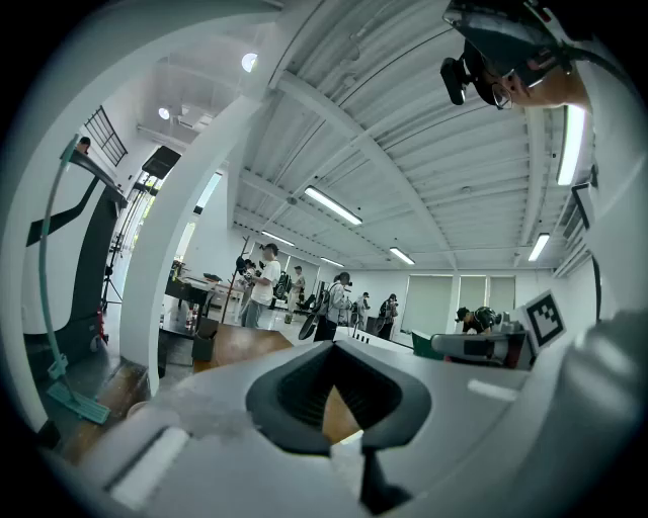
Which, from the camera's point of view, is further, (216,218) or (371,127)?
(216,218)

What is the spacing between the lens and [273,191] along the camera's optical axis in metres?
2.598

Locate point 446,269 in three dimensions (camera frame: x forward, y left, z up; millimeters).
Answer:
(3912, -3541, -220)

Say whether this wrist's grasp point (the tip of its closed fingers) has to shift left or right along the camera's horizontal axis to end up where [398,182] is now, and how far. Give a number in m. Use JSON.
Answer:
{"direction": "right", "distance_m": 0.875}

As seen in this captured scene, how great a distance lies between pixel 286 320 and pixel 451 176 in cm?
469.6

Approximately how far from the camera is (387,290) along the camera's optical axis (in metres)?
4.862

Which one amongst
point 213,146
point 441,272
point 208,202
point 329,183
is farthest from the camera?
point 208,202

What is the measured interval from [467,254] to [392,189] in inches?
110.37

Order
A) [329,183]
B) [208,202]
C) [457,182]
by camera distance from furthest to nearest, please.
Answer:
[208,202] → [329,183] → [457,182]

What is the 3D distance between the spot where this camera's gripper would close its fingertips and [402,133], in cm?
198.2

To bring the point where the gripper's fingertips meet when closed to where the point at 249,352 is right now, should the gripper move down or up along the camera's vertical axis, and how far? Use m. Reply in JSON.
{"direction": "down", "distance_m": 0.409}

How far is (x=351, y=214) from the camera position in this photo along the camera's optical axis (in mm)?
2452

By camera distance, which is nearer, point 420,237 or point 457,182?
point 457,182

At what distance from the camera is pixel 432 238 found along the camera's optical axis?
2.914 meters

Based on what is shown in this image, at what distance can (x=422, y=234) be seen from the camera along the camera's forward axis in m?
2.913

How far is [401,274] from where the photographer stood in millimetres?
4717

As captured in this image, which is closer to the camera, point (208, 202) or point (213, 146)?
point (213, 146)

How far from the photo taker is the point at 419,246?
344.1 cm

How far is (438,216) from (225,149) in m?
3.024

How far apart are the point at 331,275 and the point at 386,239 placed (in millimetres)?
2390

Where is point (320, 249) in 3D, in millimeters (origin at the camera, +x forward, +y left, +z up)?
(4947, 230, 419)

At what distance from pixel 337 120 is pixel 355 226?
2361 millimetres

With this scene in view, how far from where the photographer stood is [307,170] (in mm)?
2160

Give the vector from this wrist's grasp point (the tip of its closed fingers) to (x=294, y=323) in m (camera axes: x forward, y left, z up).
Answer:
(4.169, 0.992, -1.750)

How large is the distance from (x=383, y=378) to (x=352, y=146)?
71.34 inches

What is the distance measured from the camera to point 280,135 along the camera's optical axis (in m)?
1.602

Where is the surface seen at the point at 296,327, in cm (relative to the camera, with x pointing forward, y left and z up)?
(393.3, 85.3, -177.5)
